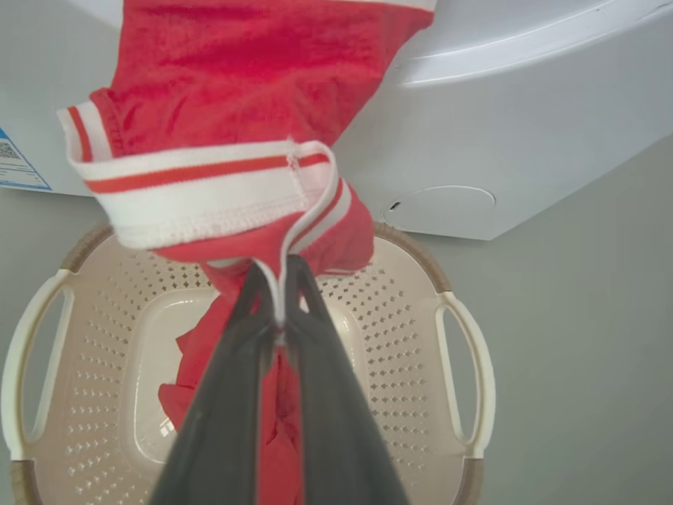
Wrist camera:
I'd like the distance from the camera to point (505, 95). Give it in centimetres.

26.4 cm

How far off is point (3, 454) from whoever took this picture, in centimetres?

28.2 cm

is the camera less than 10 cm away from point (428, 483)

nope

How distant is point (560, 277) from point (405, 257), in centimetres?

34.6 cm

Point (405, 257) closer than 20 cm to the lens?

nope

Verify: point (117, 323) has smaller depth from the camera than point (560, 277).

yep

please estimate depth for point (45, 114)
Give it in centimetres.

25.7 cm

